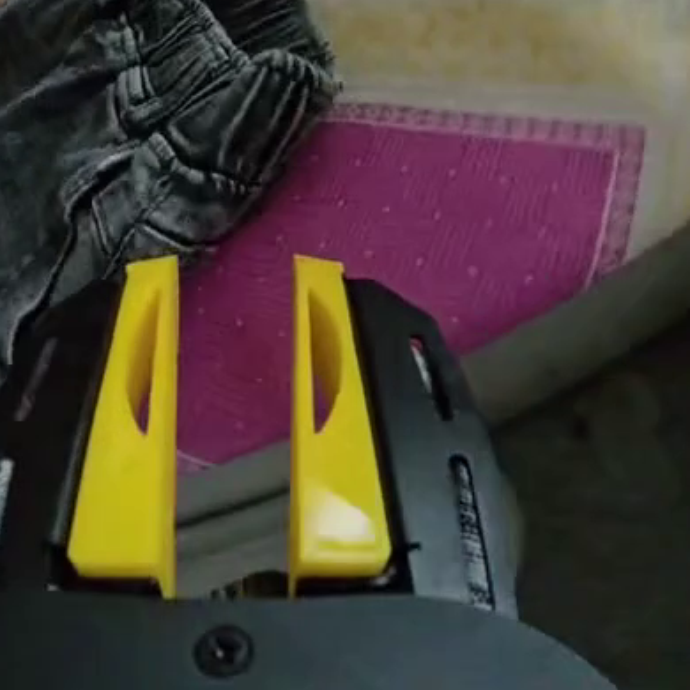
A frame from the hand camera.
[request] Give the 3D distance separating the point at x=429, y=119 and the point at x=268, y=191.
[reply] 9.7 centimetres
[request] What's the distance between the point at x=130, y=213 and the point at x=372, y=117?
[reply] 14.2 centimetres
[request] Out of the point at x=268, y=191 and the point at x=531, y=264, which is closer in?
[reply] the point at x=531, y=264
[request] How much distance separates the camera from the point at x=429, y=119?
[reply] 25.0 centimetres
[request] What's the z-distance of the point at x=264, y=262 from the camera?
[reply] 25.6 centimetres
[request] How far are the point at x=326, y=144 and the point at x=531, y=264 from each other?
[reply] 12.9 centimetres
[request] Which sits closer to the camera, the point at x=326, y=144 or the point at x=130, y=213, in this frame?
[reply] the point at x=130, y=213
